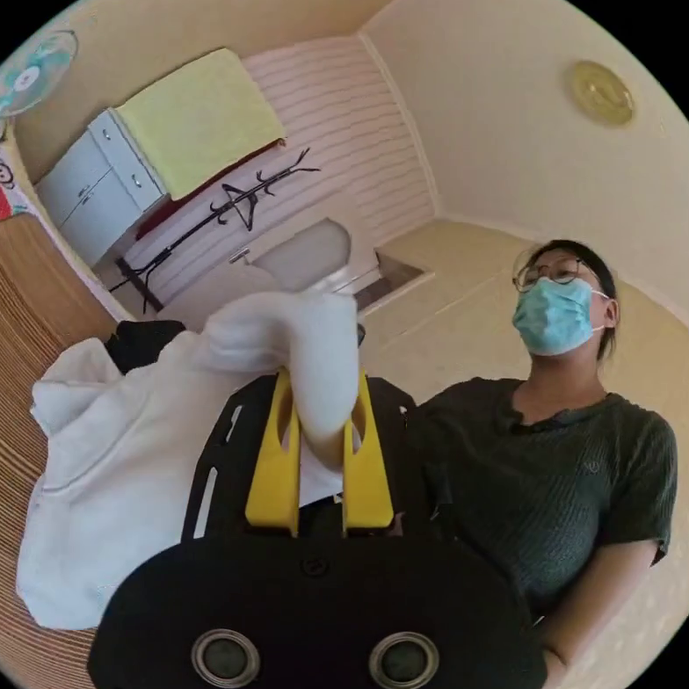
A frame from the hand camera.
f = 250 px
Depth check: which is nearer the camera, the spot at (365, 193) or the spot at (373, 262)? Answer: Pretty sure it's the spot at (365, 193).
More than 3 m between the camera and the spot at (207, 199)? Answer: No.
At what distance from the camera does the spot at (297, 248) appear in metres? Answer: I'd say 2.51 m.
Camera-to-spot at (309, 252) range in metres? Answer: Roughly 2.59 m.
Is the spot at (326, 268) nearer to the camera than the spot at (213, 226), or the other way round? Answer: The spot at (213, 226) is closer to the camera.
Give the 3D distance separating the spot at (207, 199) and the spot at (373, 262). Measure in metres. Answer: Roughly 1.94 m in a straight line.
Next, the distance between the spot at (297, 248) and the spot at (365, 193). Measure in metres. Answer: About 0.96 m, straight-line.
